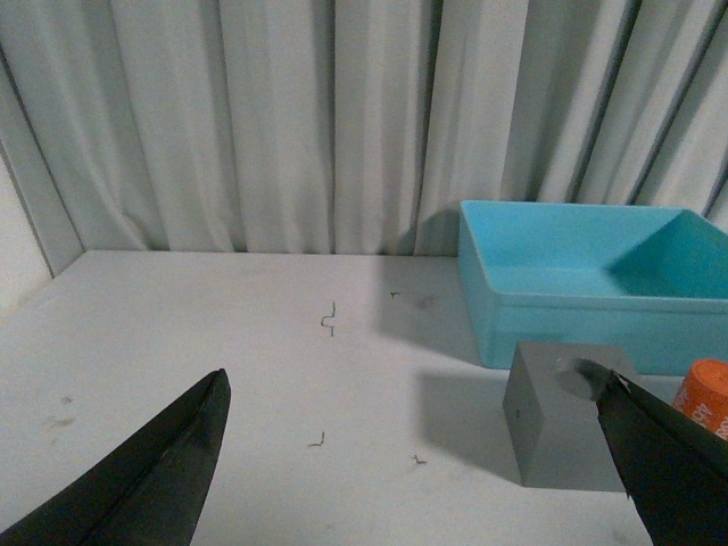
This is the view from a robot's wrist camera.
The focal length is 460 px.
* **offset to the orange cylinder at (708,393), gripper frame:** right: 26.1 centimeters; down: 18.3 centimeters; forward: 18.3 centimeters
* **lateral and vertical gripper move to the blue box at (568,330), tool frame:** right: 19.1 centimeters; down: 19.4 centimeters
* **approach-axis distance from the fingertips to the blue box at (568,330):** 28.0 centimeters
